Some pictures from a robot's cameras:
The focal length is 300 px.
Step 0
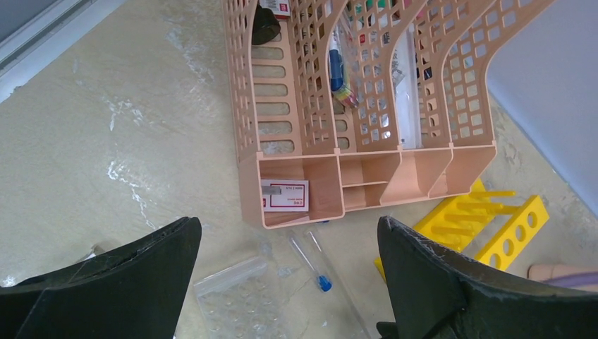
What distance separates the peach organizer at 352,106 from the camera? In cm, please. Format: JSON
{"result_cm": 38.8}
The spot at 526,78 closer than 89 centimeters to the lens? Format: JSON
{"result": true}
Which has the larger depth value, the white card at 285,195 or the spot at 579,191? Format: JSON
{"result": "spot at 579,191"}
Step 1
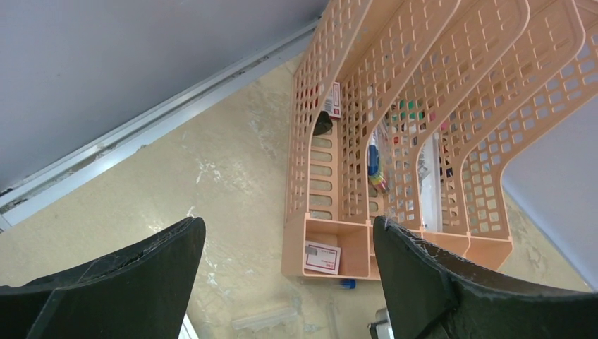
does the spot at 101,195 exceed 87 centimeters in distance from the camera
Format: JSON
{"result": false}
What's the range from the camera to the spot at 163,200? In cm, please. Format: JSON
{"result_cm": 38.5}
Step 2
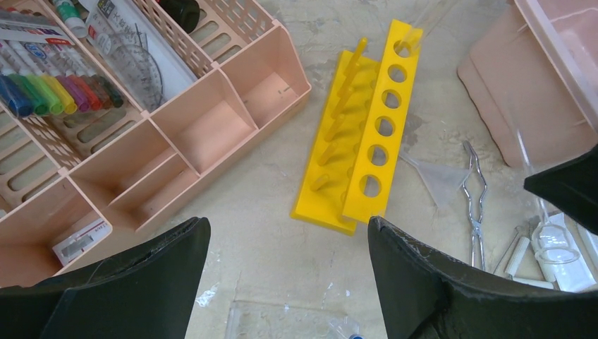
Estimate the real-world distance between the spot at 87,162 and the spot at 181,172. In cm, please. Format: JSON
{"result_cm": 9.5}
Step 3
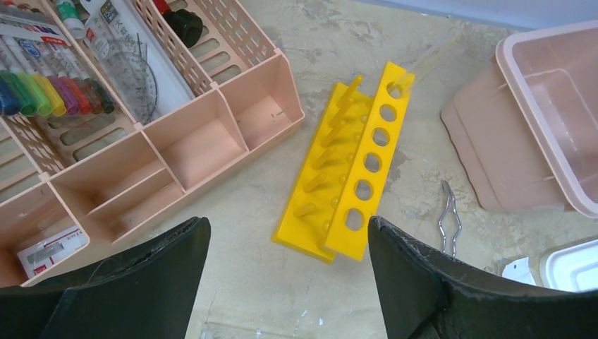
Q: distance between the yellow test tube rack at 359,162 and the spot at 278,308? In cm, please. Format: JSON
{"result_cm": 18.5}
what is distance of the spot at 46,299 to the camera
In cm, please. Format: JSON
{"result_cm": 5.4}
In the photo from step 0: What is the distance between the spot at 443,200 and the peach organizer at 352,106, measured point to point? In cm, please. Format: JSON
{"result_cm": 22.0}
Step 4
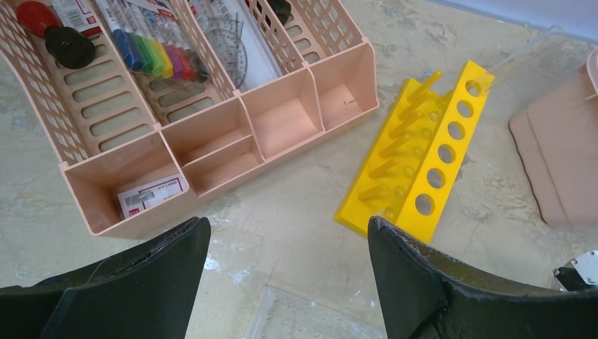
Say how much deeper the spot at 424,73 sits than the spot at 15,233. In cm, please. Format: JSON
{"result_cm": 15.1}
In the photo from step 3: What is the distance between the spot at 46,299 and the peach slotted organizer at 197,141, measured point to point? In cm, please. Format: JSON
{"result_cm": 30.0}
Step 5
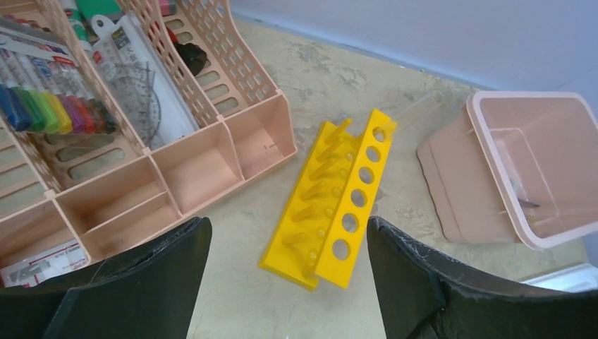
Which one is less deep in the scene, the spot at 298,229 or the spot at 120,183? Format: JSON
{"result": "spot at 120,183"}
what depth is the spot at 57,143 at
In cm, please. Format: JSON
{"result_cm": 32.9}
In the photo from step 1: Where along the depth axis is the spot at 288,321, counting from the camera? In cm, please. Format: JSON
{"result_cm": 38.9}
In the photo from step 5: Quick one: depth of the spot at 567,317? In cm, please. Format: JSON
{"result_cm": 4.1}
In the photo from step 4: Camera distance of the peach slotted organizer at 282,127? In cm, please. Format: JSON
{"result_cm": 36.1}
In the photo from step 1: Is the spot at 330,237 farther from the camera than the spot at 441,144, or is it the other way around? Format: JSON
{"result": "spot at 441,144"}
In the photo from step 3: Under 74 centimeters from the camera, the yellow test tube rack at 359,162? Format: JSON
{"result": true}
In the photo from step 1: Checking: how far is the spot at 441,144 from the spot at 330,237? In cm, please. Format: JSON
{"result_cm": 24.5}
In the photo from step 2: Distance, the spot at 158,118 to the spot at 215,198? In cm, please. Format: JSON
{"result_cm": 10.9}
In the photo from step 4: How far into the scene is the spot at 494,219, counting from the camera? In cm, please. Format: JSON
{"result_cm": 41.3}
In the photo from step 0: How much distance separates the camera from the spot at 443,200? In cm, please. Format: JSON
{"result_cm": 47.2}
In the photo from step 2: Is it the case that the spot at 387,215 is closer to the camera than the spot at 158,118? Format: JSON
{"result": false}
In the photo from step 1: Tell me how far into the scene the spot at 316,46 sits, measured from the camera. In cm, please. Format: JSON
{"result_cm": 40.7}
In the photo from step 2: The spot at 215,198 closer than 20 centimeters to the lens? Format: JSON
{"result": false}
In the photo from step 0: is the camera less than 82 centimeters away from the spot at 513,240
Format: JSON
{"result": true}
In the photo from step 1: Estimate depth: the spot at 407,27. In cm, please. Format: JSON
{"result_cm": 34.2}
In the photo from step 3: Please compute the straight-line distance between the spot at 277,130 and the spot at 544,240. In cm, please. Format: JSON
{"result_cm": 43.1}
